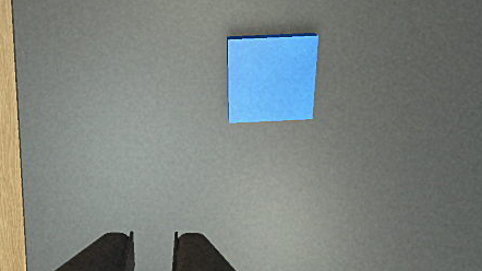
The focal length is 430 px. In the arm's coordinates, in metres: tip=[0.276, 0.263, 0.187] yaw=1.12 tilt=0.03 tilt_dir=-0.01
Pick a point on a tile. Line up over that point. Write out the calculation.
Tile: at (270, 77)
Going straight down, the gripper lands at: (176, 52)
Error right in the image ≈ 0.064 m
Error up in the image ≈ -0.013 m
Image right, in the arm's axes = (cos(yaw), sin(yaw)) = (cos(1.12), sin(1.12)) = (0.436, 0.900)
Image up, in the arm's axes = (-sin(yaw), cos(yaw)) = (-0.900, 0.436)
Move = error right × image right + error up × image up = 0.064 × (0.436, 0.900) + (-0.013) × (-0.900, 0.436) = (0.040, 0.052) m
New position = tip + move = (0.276, 0.263) + (0.040, 0.052) = (0.316, 0.315) m
Length of the move = √(0.040² + 0.052²) = 0.066 m
Lined up before moving (within 0.02 m)? 0.066 ≥ 0.02, so no
